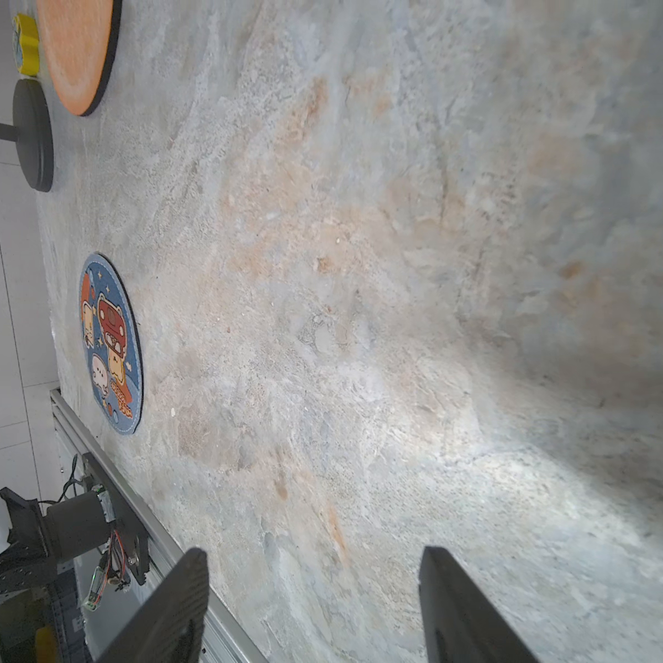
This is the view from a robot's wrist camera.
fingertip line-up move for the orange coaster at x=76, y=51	21.5 cm left; 15.9 cm up
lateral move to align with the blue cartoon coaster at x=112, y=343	21.8 cm left
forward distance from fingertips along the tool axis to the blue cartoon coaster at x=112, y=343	28.9 cm
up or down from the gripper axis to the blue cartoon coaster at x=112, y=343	down
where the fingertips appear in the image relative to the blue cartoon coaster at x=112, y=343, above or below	below
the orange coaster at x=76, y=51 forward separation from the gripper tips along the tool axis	33.8 cm
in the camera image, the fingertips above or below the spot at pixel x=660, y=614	above
